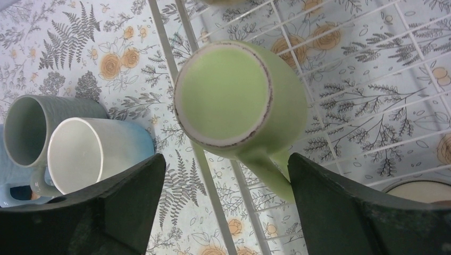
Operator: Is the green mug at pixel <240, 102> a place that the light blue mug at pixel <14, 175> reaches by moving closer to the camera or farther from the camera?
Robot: Closer
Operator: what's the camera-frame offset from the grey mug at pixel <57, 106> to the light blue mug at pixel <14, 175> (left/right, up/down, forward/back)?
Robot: Left: 8.7 cm, down: 9.2 cm, forward: 3.6 cm
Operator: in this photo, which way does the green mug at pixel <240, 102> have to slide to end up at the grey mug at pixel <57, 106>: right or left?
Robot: Left
